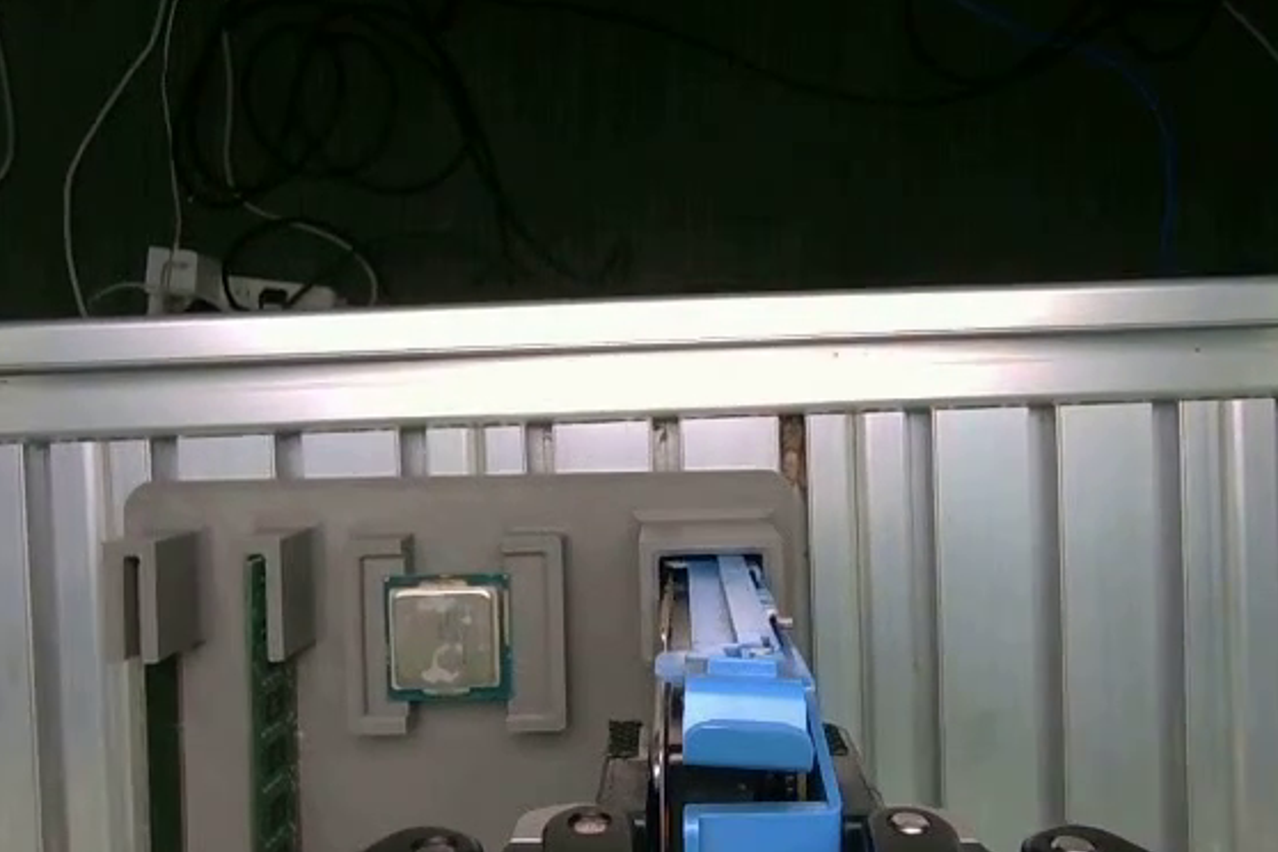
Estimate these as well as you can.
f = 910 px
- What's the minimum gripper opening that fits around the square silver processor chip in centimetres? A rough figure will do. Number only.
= 4
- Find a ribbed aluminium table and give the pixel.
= column 1095, row 605
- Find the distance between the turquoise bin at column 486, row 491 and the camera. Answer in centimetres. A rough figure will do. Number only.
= no turquoise bin visible
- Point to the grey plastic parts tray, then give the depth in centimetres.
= column 571, row 511, 28 cm
